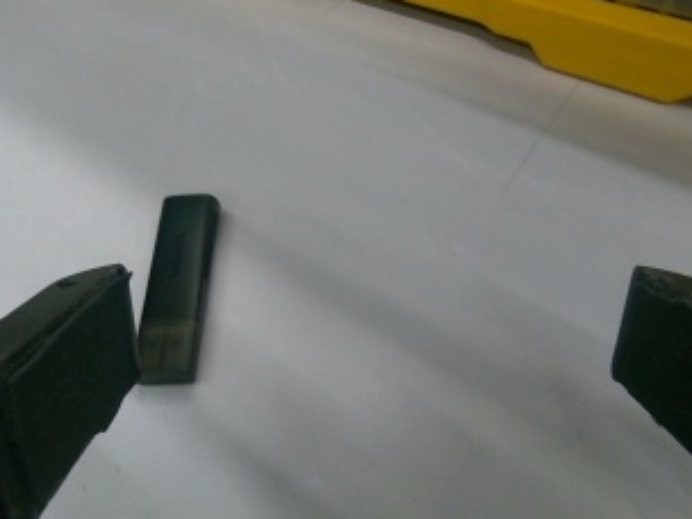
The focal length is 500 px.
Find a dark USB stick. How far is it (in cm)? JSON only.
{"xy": [171, 319], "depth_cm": 13.6}
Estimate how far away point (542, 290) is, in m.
0.15
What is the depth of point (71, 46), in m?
0.23
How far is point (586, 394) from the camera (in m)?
0.13
